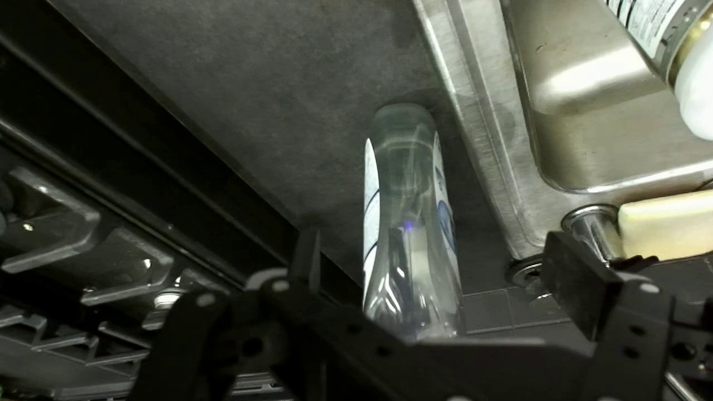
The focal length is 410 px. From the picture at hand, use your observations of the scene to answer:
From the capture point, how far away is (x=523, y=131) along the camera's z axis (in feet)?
0.939

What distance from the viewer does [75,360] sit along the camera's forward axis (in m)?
0.437

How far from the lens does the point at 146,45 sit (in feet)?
0.811

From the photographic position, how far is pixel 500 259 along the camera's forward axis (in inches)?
17.54

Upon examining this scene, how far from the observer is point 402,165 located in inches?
9.82

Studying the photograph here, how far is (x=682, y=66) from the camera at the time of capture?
0.166 m

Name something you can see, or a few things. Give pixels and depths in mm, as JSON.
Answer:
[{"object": "bottle", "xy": [406, 194], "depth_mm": 237}]

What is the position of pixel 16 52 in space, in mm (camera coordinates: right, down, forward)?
(-173, -75, 208)

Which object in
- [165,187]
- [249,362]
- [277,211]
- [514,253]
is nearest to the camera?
[249,362]

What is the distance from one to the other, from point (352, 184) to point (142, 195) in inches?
6.38

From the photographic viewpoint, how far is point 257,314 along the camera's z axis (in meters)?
0.109

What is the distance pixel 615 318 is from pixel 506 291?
0.430 m

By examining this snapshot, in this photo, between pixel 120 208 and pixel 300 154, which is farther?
pixel 300 154

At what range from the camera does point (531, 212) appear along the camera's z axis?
36.3cm

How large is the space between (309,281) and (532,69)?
21.1 centimetres

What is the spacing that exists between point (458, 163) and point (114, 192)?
24.0cm

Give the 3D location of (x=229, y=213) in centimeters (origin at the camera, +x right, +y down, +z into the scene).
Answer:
(-10.0, 1.0, 32.0)

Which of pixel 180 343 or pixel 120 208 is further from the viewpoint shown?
pixel 120 208
